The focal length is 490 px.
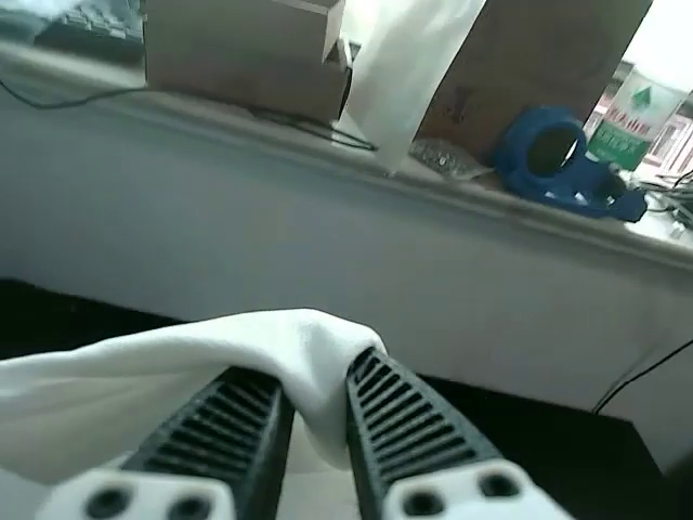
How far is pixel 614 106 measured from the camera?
530mm

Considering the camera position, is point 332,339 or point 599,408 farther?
point 599,408

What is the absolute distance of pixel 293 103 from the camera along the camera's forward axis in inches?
19.10

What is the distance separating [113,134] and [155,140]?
4.2cm

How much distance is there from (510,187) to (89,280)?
502 millimetres

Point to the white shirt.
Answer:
(164, 369)

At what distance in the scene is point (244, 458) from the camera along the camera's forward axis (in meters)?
0.09

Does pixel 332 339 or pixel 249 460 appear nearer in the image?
pixel 249 460

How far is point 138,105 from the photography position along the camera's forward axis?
46.9cm

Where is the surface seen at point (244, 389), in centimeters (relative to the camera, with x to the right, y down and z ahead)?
(-2.5, 2.8, 10.5)

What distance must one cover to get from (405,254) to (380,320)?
0.337 feet

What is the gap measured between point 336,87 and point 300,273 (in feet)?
0.71

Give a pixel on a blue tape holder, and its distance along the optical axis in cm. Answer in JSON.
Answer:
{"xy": [563, 163], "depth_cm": 52.6}

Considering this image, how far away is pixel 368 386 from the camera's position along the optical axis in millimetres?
106

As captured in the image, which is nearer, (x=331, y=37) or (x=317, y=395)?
(x=317, y=395)

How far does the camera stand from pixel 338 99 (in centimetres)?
48.5

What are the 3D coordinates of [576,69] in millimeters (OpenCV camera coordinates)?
(215, -189, 486)

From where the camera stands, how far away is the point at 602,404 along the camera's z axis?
0.68 metres

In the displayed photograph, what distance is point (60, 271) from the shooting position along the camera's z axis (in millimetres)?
586
